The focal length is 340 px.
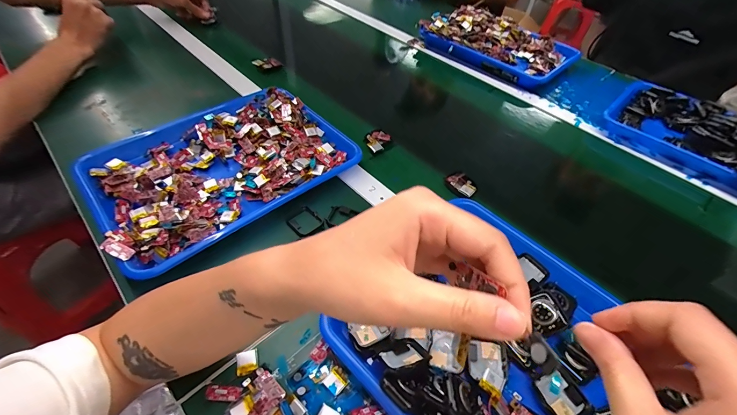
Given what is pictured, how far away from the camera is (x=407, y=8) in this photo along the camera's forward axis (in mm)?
1134

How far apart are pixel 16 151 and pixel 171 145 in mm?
361

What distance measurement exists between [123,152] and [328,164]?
30.5cm

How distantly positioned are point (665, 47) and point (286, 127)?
97.3cm

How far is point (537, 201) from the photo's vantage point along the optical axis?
1.12 meters

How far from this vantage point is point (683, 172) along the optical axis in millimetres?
560

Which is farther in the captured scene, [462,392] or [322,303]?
[462,392]

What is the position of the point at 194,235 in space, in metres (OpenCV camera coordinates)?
(-0.206, 0.033, 0.397)

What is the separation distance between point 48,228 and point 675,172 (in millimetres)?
1421

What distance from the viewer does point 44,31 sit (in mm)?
921

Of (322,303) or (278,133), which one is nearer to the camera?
(322,303)

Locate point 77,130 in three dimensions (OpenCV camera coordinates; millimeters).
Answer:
(-501, -132, 579)

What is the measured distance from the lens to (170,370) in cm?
25.0

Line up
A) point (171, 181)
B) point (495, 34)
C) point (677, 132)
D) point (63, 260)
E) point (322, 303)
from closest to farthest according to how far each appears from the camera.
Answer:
point (322, 303) < point (171, 181) < point (677, 132) < point (495, 34) < point (63, 260)

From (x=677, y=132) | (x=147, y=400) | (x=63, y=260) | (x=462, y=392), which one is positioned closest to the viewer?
(x=462, y=392)

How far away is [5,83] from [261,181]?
0.55 m

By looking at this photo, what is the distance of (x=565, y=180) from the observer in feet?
3.49

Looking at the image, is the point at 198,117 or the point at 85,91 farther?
the point at 85,91

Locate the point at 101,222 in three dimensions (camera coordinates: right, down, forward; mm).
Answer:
(-368, 20, 464)

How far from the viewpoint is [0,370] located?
218 mm

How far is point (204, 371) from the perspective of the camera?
310 mm

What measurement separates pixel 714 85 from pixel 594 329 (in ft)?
3.38

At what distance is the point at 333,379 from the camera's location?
310 millimetres
